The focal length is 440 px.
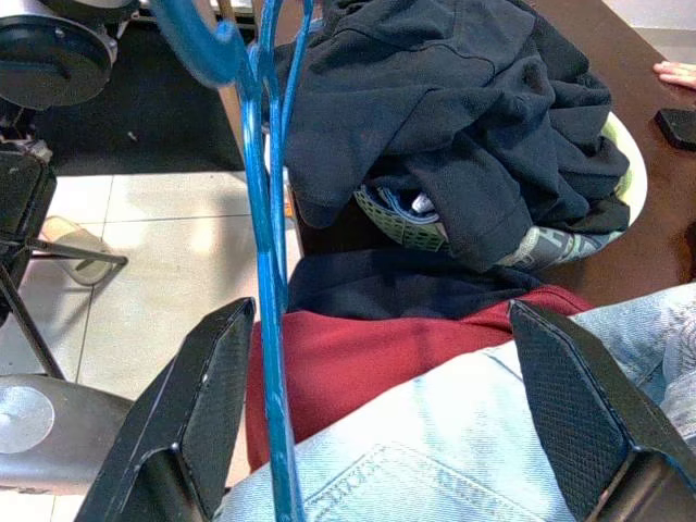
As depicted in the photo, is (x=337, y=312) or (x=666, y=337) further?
(x=337, y=312)

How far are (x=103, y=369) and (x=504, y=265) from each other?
0.92 metres

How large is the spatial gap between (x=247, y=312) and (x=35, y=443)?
35.9 centimetres

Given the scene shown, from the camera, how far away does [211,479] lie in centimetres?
7.7

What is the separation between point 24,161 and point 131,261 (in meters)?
0.37

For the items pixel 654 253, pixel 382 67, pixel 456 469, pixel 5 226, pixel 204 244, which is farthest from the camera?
pixel 204 244

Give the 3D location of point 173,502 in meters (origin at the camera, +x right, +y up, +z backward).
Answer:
(-0.028, -0.040, -0.070)

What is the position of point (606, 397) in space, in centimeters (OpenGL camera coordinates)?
(4.3, -2.4, -7.3)

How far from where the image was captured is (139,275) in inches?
41.92

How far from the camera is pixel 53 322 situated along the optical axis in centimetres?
100.3

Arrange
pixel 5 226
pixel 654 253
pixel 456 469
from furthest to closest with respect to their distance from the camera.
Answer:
pixel 5 226 > pixel 654 253 > pixel 456 469

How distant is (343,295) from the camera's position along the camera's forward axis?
309 mm

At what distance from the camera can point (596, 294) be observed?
408mm

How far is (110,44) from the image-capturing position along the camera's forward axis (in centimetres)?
25.4

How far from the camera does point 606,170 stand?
0.36m

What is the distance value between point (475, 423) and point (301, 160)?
0.18 m

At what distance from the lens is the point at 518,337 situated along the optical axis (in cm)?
10.7

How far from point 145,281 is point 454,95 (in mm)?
976

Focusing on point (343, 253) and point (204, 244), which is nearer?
point (343, 253)

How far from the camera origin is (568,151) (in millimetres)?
357

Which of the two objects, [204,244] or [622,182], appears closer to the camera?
[622,182]

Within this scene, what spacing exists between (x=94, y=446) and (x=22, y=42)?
31.8 cm

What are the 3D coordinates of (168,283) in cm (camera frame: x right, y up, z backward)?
(-43.7, -7.2, -106.2)
